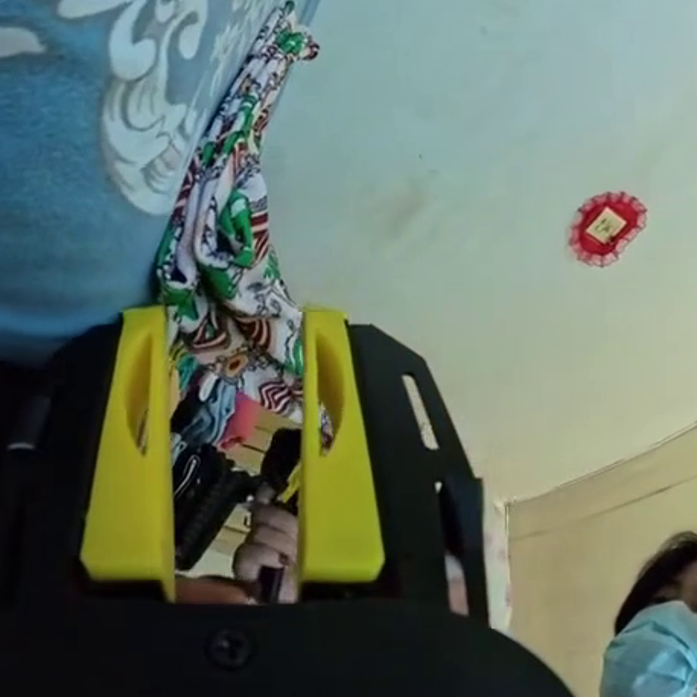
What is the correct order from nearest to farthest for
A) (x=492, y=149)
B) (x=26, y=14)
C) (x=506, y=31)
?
1. (x=26, y=14)
2. (x=506, y=31)
3. (x=492, y=149)

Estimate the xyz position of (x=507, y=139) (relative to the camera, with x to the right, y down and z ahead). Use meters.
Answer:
(0.486, -0.577, 1.125)

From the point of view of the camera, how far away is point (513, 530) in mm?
3398

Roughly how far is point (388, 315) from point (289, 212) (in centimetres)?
61.6

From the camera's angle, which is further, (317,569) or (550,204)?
(550,204)

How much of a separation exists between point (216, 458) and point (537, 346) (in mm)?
1419

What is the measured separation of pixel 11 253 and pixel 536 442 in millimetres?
2898

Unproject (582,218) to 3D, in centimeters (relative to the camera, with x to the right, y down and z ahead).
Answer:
(80.2, -40.7, 131.6)

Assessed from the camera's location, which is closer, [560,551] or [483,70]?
[483,70]

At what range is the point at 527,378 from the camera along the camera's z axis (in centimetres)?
205.5

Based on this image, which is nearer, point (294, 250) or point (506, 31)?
point (506, 31)

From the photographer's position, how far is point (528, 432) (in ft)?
8.255

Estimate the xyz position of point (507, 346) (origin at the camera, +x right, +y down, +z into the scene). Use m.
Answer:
(0.709, -0.005, 1.872)

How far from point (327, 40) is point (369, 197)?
0.505 meters

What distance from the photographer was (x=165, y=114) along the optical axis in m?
0.101

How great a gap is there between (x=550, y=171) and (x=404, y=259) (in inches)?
22.79

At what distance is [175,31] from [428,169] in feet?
4.149

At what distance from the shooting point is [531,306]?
5.462 ft

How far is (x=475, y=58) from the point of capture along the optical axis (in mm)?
945

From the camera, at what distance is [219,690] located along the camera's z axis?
0.140 feet

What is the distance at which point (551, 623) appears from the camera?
265.6cm

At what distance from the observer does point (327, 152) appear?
119.1cm

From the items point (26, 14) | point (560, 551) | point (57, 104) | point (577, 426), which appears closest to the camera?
point (26, 14)
